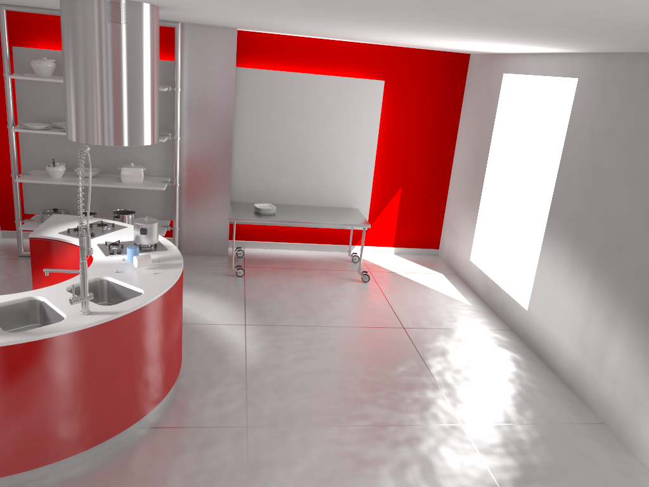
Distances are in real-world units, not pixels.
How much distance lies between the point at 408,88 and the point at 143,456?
5161 millimetres

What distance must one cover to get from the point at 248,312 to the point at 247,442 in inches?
75.6

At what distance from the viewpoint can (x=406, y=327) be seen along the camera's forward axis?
17.7 feet

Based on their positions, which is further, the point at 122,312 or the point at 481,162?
the point at 481,162

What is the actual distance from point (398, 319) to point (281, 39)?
3459 mm

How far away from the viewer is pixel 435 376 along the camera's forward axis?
4561 millimetres

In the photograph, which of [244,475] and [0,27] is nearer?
[244,475]

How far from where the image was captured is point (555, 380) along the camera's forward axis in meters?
4.68

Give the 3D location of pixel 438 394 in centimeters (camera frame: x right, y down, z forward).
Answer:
(88, 116, 431)

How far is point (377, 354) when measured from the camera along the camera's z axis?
483cm

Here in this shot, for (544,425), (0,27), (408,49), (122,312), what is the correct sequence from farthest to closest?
1. (408,49)
2. (0,27)
3. (544,425)
4. (122,312)

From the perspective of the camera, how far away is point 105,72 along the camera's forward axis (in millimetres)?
3733

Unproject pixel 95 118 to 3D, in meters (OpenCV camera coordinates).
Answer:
(-1.56, -0.85, 3.82)

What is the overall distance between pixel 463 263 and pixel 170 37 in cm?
427

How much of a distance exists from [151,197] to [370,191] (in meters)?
2.60

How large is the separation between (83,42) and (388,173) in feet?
13.9

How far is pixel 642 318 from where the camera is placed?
3.80 metres

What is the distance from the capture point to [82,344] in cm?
302

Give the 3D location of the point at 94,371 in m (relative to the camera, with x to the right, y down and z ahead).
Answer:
(-1.28, 0.71, 3.13)

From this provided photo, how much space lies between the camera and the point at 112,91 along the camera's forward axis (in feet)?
12.4

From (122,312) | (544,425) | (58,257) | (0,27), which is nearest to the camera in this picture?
(122,312)

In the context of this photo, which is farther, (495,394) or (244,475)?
(495,394)

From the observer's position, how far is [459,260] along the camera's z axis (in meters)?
6.90
